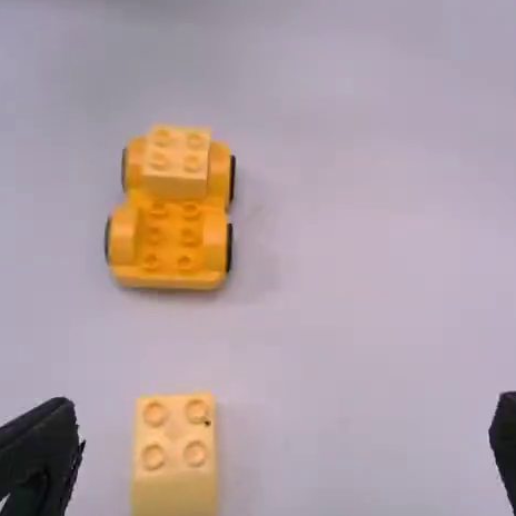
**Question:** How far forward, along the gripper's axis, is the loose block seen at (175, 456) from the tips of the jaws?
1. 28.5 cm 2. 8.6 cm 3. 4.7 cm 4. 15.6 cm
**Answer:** 3

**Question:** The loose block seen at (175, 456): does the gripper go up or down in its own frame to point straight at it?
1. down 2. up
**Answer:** 1

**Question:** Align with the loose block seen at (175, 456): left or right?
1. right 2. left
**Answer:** 2

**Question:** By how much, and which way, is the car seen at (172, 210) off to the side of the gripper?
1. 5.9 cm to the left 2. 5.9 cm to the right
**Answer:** 1

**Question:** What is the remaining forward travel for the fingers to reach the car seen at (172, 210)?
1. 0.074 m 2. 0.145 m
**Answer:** 2

